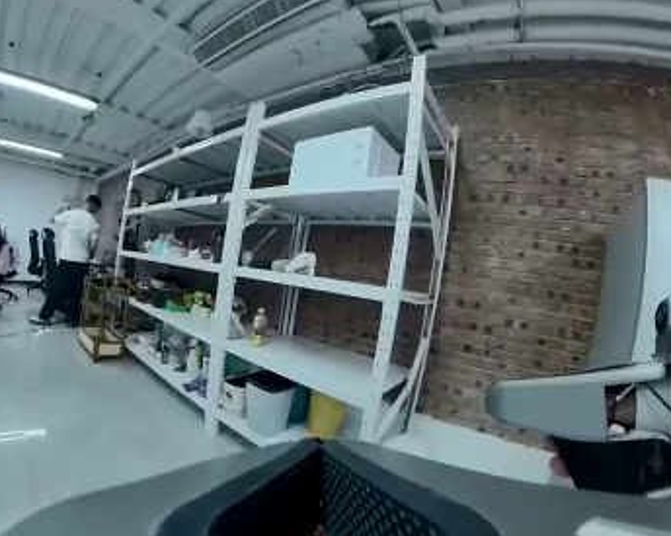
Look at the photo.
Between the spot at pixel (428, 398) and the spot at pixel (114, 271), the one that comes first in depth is the spot at pixel (428, 398).
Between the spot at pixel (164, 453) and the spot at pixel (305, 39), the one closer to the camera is the spot at pixel (164, 453).
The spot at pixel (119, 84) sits 2.60 metres from the camera.
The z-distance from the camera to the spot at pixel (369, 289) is 1.08 metres.
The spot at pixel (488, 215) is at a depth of 1.50 metres.
